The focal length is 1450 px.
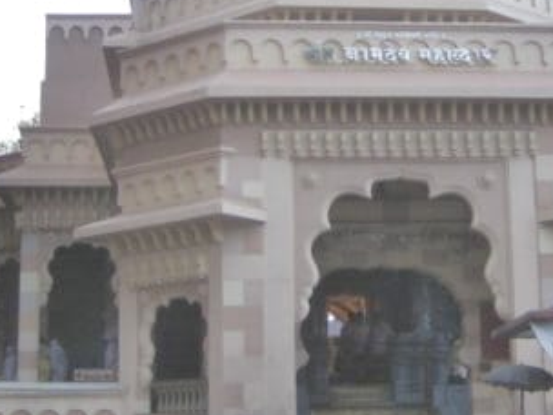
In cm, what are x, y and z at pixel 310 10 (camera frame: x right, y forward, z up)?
(48, 2082, 286)

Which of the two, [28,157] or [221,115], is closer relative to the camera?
[221,115]

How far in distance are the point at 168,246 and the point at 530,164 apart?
16.4 ft

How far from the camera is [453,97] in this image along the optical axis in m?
19.1

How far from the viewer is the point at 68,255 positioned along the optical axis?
28.0m

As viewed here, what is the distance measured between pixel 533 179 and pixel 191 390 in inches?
213

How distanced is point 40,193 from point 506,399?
10.4 metres

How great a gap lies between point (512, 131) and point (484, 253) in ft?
7.70

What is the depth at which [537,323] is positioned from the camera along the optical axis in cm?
1411

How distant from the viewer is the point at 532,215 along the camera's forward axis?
19203 mm

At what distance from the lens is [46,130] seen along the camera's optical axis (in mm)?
26555

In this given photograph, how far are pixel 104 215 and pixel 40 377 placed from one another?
3057 millimetres

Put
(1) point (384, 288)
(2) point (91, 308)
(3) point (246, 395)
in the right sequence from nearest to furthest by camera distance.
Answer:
(3) point (246, 395) → (1) point (384, 288) → (2) point (91, 308)

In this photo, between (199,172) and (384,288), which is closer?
(199,172)

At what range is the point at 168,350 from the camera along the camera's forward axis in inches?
984

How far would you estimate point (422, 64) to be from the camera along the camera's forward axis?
1958 cm

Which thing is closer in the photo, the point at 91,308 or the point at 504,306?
the point at 504,306

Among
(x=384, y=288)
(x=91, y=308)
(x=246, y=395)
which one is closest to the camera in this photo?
(x=246, y=395)

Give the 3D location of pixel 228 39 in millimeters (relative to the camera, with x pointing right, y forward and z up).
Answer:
(-659, 19707, 2296)

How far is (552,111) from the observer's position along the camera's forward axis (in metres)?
19.4

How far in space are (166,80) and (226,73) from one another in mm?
1437

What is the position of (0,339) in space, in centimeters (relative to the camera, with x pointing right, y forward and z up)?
(-525, 2812, -251)

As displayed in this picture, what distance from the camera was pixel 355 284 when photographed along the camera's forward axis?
920 inches
